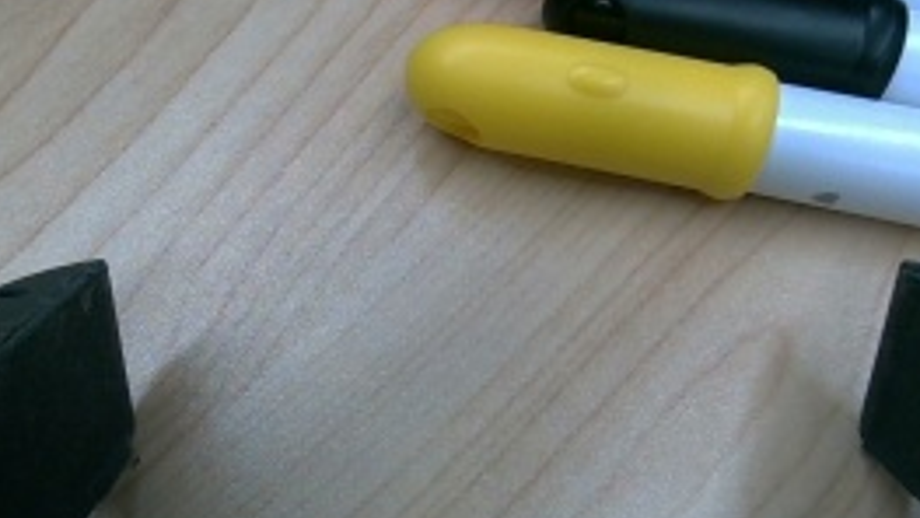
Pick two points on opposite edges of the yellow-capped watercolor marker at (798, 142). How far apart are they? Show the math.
Physical size: about 1.3 cm
Endpoints: (790, 196), (807, 92)
Size in pixels = sqrt((807 - 790)^2 + (196 - 92)^2) = 105 px
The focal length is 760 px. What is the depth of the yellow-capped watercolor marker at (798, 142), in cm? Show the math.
Distance = focal length * physical size / size in pixels = 760 * 1.3 / 105 = 9.4 cm
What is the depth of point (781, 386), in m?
0.10
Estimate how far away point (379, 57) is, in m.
0.12
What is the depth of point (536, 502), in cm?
9.1
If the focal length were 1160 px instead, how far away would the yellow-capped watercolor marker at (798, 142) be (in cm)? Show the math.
Distance = focal length * physical size / size in pixels = 1160 * 1.3 / 105 = 14.4 cm
